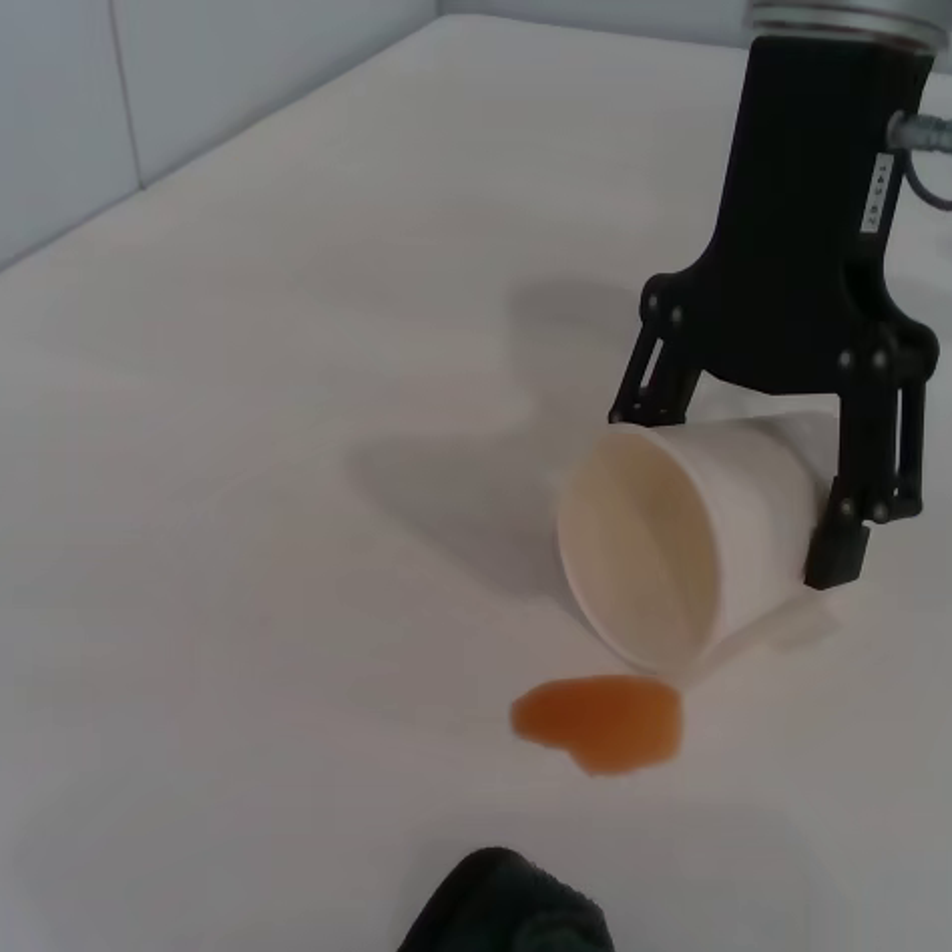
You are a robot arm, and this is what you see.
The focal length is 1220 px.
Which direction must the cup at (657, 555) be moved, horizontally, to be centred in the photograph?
Left
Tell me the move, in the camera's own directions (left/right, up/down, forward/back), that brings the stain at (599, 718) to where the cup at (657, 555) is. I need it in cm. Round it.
Right: 2cm / up: 5cm / forward: 1cm
